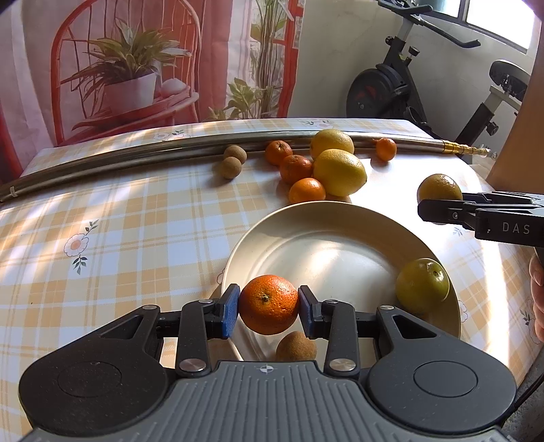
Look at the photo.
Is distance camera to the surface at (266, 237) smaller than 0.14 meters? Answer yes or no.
no
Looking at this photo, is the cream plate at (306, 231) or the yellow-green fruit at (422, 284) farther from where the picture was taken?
I think the cream plate.
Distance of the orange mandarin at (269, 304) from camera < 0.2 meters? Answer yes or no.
yes
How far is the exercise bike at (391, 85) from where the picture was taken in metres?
The camera is 0.967 meters from the exercise bike at (391, 85).
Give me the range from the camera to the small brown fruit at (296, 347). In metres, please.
The camera is 0.146 meters from the small brown fruit at (296, 347).
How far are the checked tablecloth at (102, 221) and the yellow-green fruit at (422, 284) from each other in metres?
0.303 meters or so.
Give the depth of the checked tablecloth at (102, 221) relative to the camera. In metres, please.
That's 0.230 meters.
